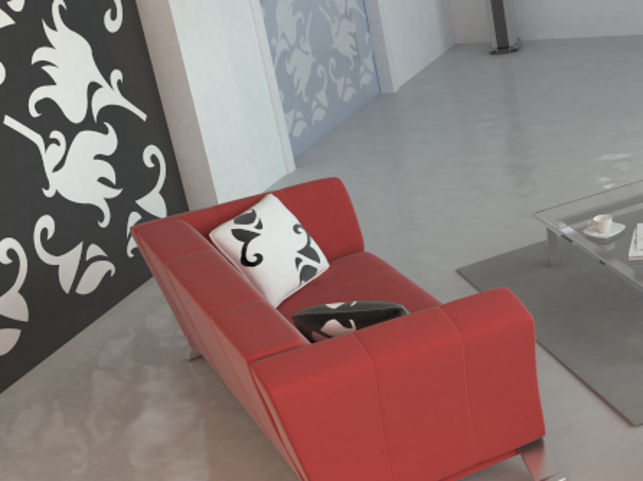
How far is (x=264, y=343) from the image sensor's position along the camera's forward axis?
4042mm

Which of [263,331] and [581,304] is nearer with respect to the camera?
[263,331]

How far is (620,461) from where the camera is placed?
4331mm

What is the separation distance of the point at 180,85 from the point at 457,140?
6.36 ft

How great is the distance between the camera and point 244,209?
17.6 feet

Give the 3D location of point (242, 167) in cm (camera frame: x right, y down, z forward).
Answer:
(-43, -40, 705)

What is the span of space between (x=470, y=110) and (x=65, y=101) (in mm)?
3080

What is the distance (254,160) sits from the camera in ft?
24.7

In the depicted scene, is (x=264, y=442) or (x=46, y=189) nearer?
(x=264, y=442)

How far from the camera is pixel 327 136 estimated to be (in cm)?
836

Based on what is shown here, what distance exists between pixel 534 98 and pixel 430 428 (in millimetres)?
4529

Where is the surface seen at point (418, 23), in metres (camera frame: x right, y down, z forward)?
(0.72, -1.59, 9.36)

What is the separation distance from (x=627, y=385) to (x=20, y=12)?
3.15 m

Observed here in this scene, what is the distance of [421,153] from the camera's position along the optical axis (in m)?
7.70

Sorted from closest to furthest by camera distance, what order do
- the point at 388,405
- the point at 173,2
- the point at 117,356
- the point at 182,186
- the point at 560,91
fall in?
the point at 388,405
the point at 117,356
the point at 173,2
the point at 182,186
the point at 560,91

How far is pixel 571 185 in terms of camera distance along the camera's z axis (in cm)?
676

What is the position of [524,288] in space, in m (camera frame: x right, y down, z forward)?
(0.91, 0.22, 5.70)

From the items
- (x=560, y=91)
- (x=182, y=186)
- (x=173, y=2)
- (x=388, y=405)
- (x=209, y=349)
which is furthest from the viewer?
(x=560, y=91)

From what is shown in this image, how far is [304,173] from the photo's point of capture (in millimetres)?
7762

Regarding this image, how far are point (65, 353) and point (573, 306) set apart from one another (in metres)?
2.36

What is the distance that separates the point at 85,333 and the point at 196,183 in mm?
1096

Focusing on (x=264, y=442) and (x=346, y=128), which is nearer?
(x=264, y=442)

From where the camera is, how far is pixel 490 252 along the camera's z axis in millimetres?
6152
